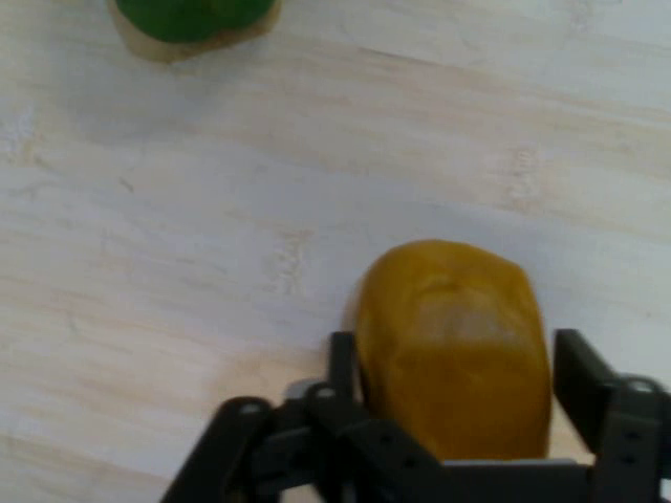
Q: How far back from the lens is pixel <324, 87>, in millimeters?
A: Along the camera's viewing axis, pixel <324, 87> is 218 millimeters out.
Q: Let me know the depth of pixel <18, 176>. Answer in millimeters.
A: Pixel <18, 176> sits 218 millimeters from the camera.
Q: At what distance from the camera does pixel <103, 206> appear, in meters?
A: From the viewpoint of this photo, pixel <103, 206> is 0.219 meters away.
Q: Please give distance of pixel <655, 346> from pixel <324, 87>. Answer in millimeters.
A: Pixel <655, 346> and pixel <324, 87> sit about 137 millimeters from each other.
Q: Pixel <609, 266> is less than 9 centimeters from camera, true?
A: no
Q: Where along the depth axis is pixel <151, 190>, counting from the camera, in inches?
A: Along the camera's viewing axis, pixel <151, 190> is 8.5 inches out.
